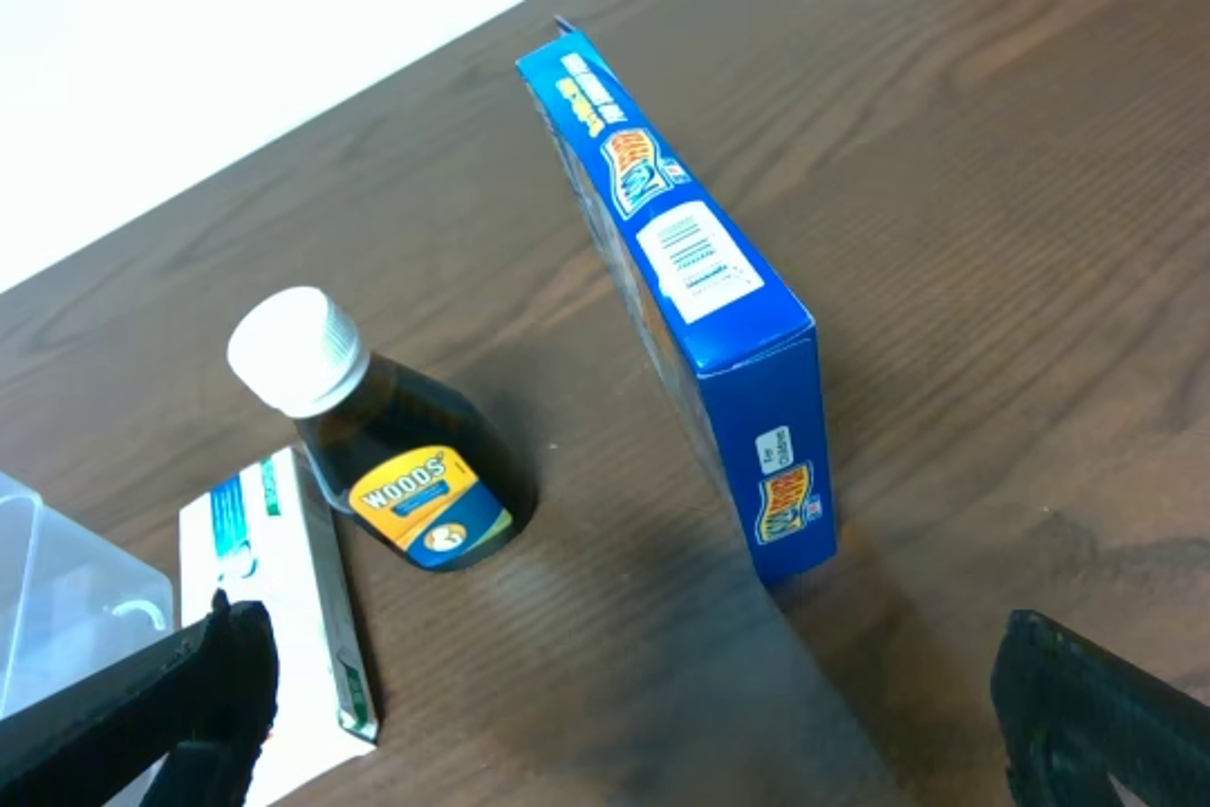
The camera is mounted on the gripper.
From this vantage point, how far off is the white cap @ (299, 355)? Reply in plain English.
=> The camera is separated from the white cap @ (299, 355) by 18.4 cm.
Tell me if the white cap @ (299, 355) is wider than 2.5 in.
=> No.
